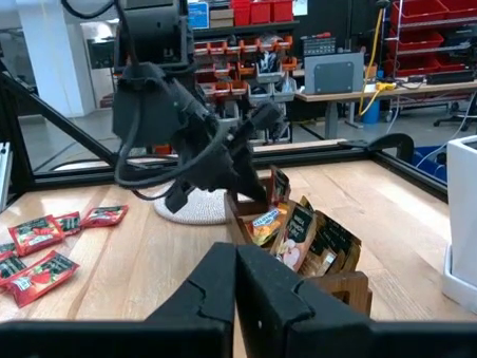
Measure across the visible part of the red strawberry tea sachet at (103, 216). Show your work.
True span ≈ 6.4 cm
Endpoints: (85, 218), (125, 214)
Span in the image = √((125 - 85)² + (218 - 214)²) = 40 px
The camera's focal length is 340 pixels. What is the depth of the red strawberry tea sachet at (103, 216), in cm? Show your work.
Depth = focal length × true span / span in the image = 340 × 6.4 / 40 = 54.4 cm
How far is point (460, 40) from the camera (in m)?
3.231
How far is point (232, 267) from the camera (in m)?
0.083
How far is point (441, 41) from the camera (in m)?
3.192
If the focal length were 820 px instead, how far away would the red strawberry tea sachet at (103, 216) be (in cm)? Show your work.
Depth = focal length × true span / span in the image = 820 × 6.4 / 40 = 131.2 cm
